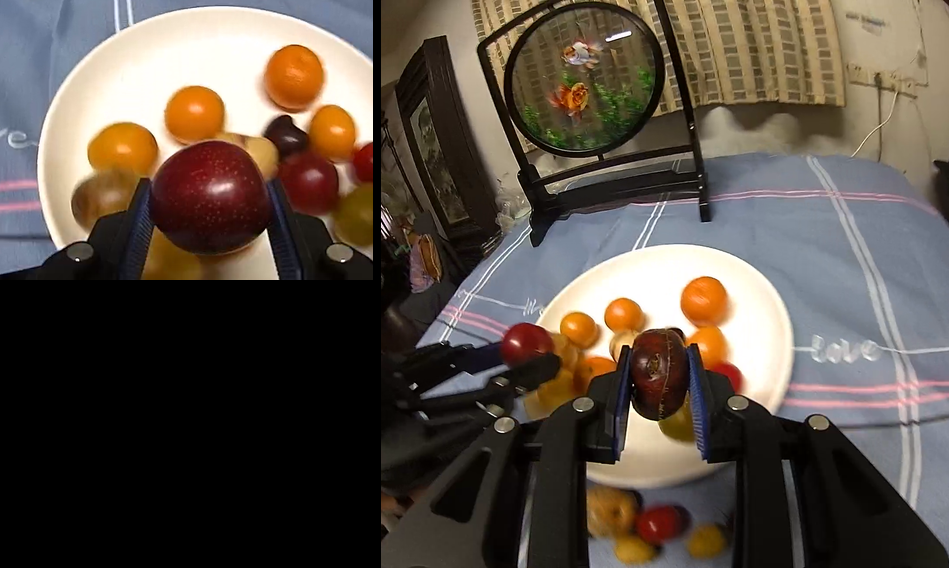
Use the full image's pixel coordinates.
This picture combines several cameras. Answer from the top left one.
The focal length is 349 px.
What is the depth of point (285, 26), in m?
0.28
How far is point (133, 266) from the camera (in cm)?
8.2
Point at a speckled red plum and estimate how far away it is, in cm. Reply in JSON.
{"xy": [209, 194], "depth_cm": 9.4}
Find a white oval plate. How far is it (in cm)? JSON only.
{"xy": [90, 90], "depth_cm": 22.8}
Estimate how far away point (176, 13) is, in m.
0.27
